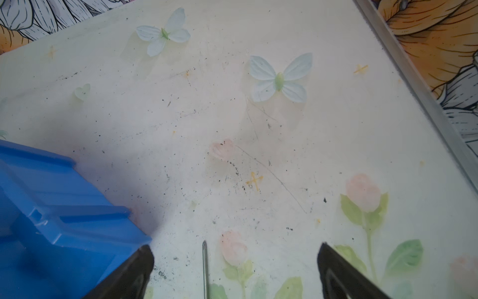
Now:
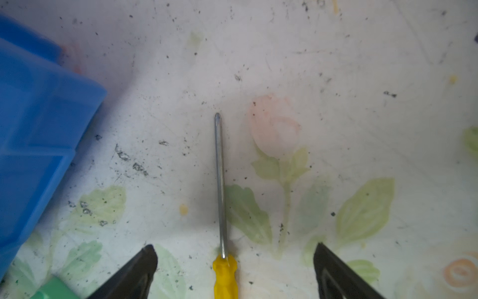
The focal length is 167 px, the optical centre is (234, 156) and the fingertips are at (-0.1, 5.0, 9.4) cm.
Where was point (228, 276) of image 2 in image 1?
out of view
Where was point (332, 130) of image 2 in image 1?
[263, 249]
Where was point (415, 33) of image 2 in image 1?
[295, 198]
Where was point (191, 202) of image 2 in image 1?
[189, 296]
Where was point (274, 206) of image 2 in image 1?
[236, 297]
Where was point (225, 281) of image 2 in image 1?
out of view
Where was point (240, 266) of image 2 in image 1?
out of view
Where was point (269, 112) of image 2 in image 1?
[230, 239]
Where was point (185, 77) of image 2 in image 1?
[188, 222]
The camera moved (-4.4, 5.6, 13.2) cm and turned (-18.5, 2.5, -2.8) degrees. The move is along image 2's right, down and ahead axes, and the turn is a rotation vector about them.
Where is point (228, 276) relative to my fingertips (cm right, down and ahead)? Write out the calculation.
Same point in image 1: out of view, so can't triangulate
Estimated depth ≈ 12.3 cm
Right of the camera ≈ -0.4 cm
Down from the camera ≈ 8.2 cm
Offset = (right, down, depth) - fingertips = (-0.4, 8.2, 12.3) - (-0.1, 5.0, 9.4) = (-0.3, 3.2, 2.9) cm
Is that point where the fingertips would close? no
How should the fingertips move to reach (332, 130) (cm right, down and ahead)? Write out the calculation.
Same point in image 1: (263, 249)
Lens distortion: small
Corrected for the turn = (263, 249) rotated by (18.5, -2.5, 2.8) degrees = (250, 188)
Parallax in x = 250 - 332 = -82 px
Pixels from centre = 250 - 234 = 16 px
Depth = (focal length · move right - pixels from centre · move ahead) / parallax = (167 · (-4.4) - 16 · 13.2) / (-82) = (-734.8 - 211.2) / (-82) = -946 / (-82) = 11.5 cm
Right of the camera = (x - centre x) · depth / focal length = (332 - 234) · 11.5 / 167 = 6.7 cm
Down from the camera = (y - centre y) · depth / focal length = (130 - 156) · 11.5 / 167 = -1.8 cm
Offset = (right, down, depth) - fingertips = (6.7, -1.8, 11.5) - (-0.1, 5.0, 9.4) = (6.8, -6.8, 2.1) cm
Is that point where the fingertips would close? no
